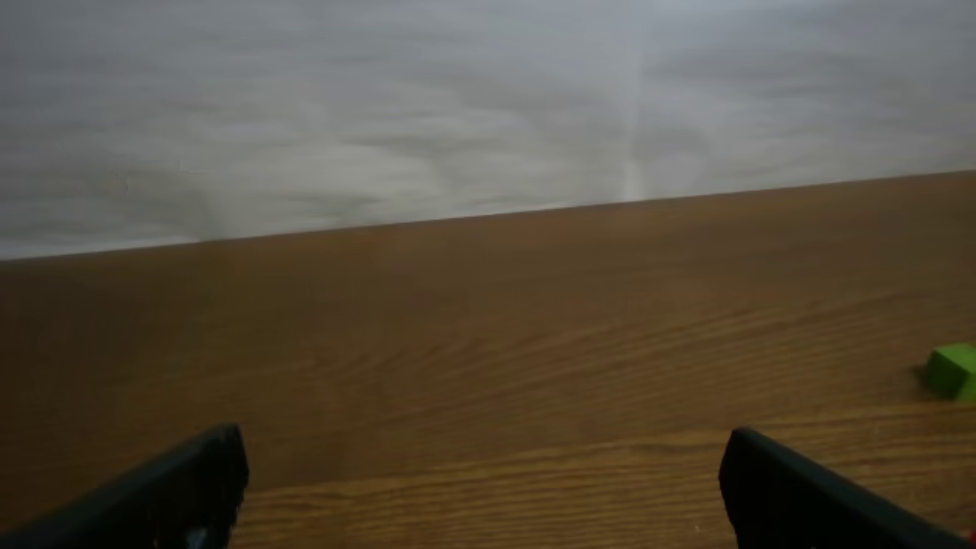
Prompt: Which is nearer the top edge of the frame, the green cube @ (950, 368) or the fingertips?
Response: The green cube @ (950, 368) is closer to the top edge than the fingertips.

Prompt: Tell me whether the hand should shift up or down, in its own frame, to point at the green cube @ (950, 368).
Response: The gripper should go down.

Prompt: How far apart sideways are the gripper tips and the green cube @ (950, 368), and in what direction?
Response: Should be 30.4 centimeters to the right.

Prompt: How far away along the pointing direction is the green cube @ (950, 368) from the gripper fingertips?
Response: 21.5 centimeters ahead.

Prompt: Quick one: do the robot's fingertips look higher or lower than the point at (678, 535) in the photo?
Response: The robot's fingertips are higher in the photo.

